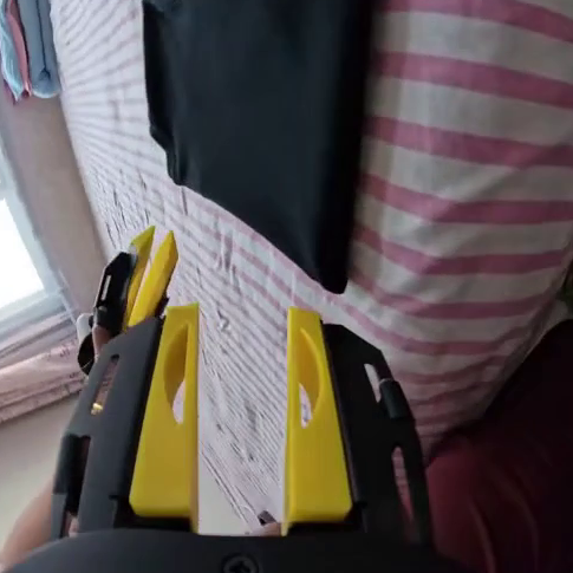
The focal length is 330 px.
depth to the spot at <147, 187>: 647mm.
Euclidean the spot at <453, 421>–the spot at <147, 187>: 675mm.
the spot at <453, 421> range from camera: 303mm.
the spot at <247, 95> vs the spot at <63, 161> nearer camera: The spot at <247, 95>.
distance from camera to the spot at <514, 246>: 179mm.
the spot at <13, 303> z-depth: 1907mm.
distance the spot at <63, 161> to the spot at <264, 142>: 1947mm.
viewer distance to the spot at <264, 142>: 243mm.
